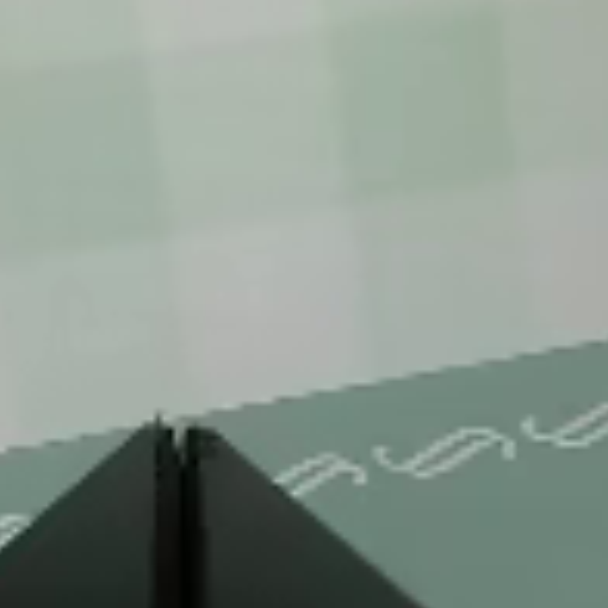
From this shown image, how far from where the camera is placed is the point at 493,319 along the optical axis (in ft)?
1.09

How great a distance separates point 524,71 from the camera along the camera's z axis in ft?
1.07

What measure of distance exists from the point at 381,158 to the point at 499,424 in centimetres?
6.6

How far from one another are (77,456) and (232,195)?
0.07 meters

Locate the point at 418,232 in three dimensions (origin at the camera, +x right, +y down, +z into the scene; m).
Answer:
(0.025, -0.016, 0.326)

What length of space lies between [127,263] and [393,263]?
5.8 cm

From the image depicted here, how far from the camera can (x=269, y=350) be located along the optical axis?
323 millimetres

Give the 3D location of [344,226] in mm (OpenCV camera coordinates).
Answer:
(9, -17, 323)

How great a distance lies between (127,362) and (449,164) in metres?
0.08

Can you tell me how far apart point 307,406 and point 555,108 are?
8.5 cm

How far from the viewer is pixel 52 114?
1.005ft

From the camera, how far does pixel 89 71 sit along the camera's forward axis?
0.31 metres

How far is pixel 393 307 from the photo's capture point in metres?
0.33

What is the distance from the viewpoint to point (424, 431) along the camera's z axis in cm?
33.3

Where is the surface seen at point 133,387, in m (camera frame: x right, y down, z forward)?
(-0.036, 0.018, 0.318)

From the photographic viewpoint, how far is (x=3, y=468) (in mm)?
315

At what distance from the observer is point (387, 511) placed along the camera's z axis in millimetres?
334

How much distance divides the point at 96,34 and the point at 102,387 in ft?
0.24
